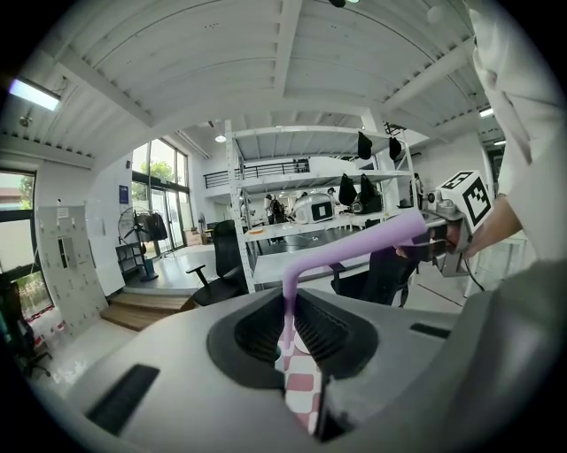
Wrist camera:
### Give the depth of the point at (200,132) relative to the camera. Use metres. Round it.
The point at (200,132) sits about 4.53m away.

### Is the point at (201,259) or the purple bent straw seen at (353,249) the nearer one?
The nearer one is the purple bent straw seen at (353,249).

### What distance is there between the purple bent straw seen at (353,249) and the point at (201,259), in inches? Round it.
approx 144in

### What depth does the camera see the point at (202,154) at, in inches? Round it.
Its depth is about 225in.

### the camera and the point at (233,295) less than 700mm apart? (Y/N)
N.

